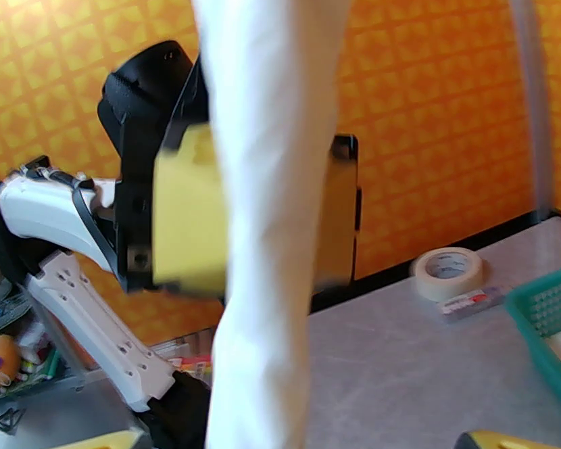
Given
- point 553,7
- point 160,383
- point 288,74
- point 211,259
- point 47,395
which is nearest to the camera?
point 288,74

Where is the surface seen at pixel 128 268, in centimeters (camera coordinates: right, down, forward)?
(-6.3, 1.8, 18.2)

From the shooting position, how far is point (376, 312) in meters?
0.741

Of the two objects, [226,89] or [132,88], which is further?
[132,88]

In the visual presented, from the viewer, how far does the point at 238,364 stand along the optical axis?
0.086 meters

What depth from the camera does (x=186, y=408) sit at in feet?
1.585

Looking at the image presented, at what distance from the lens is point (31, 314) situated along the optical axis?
86.6cm

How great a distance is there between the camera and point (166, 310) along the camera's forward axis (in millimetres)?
815

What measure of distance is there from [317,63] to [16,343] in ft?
3.174

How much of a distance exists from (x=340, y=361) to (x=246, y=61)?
642mm

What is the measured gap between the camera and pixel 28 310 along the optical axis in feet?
2.846

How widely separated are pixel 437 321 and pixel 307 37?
0.672m

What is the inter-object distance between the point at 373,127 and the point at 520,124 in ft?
1.069

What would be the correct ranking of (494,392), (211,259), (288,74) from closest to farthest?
(288,74) < (211,259) < (494,392)

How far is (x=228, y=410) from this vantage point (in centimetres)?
9.0

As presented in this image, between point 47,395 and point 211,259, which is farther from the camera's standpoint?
point 47,395

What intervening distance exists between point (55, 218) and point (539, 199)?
891 mm

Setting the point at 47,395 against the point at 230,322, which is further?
the point at 47,395

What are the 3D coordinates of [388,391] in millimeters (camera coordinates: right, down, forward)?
(145, 227, 577)

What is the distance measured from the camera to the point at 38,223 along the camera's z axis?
15.10 inches

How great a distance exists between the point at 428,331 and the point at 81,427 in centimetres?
59.4

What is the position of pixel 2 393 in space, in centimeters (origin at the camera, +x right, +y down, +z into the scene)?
(-57.6, 34.6, 74.7)

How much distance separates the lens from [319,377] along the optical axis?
64.3cm
